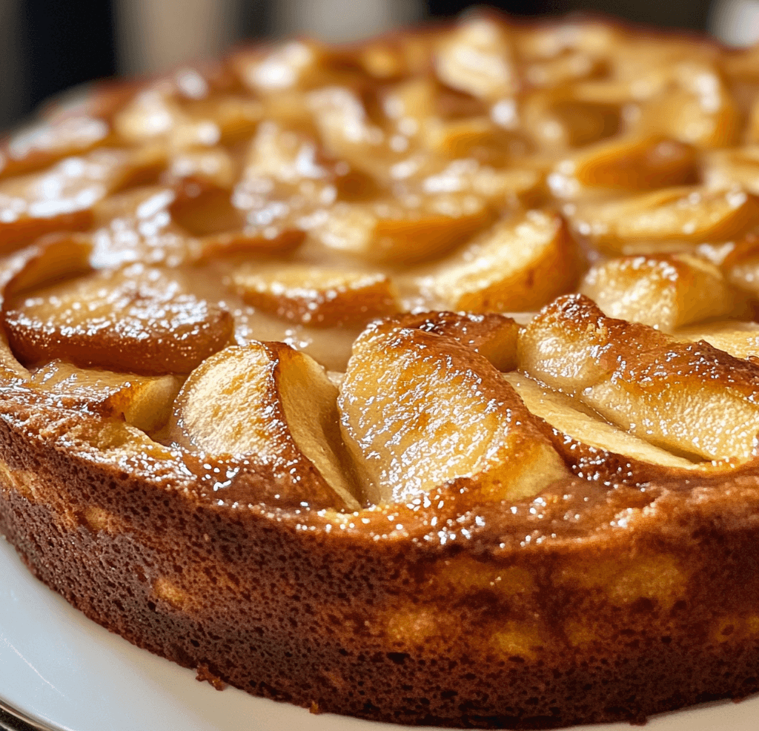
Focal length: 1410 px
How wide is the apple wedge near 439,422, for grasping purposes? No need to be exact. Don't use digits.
four centimetres
